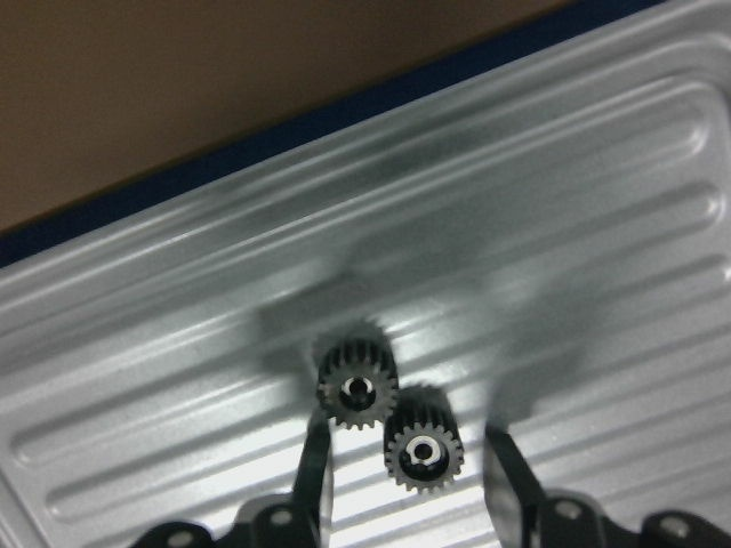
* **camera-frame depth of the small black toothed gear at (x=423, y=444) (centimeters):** 14.3
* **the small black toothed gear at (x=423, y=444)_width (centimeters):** 2.0
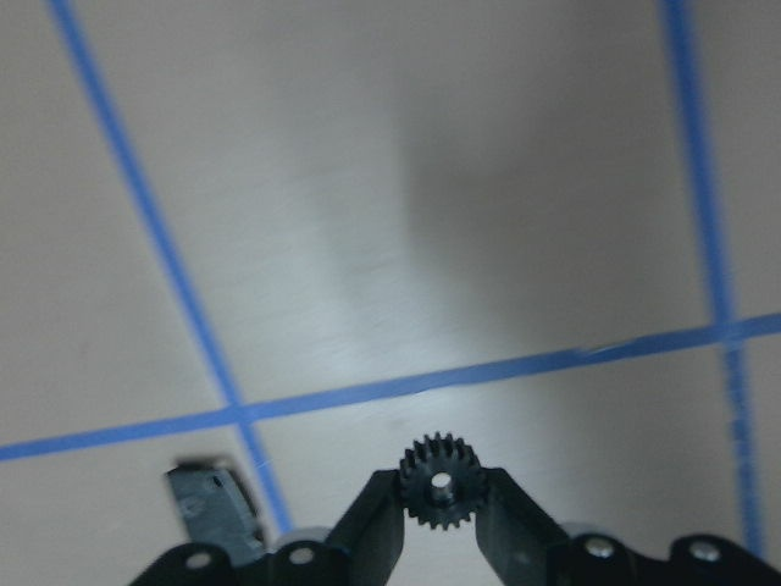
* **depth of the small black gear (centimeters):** 15.1
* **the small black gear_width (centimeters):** 2.2
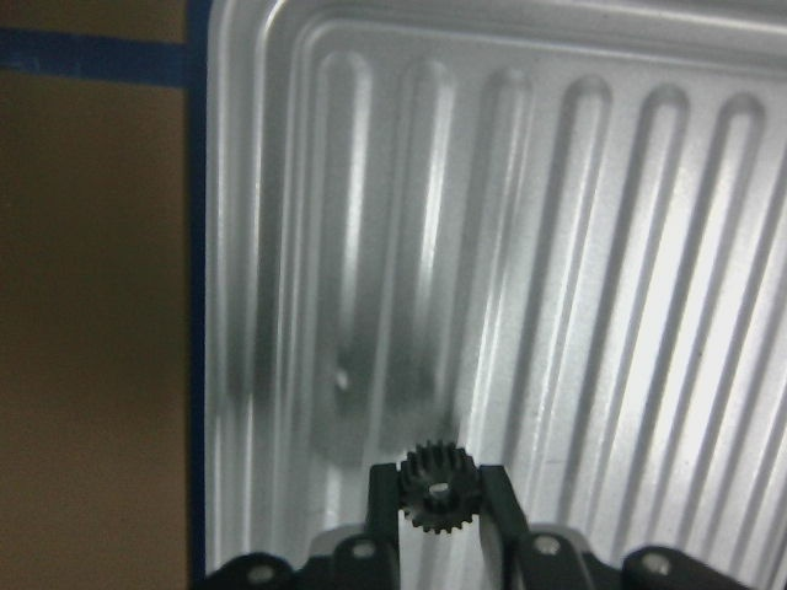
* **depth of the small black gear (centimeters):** 14.4
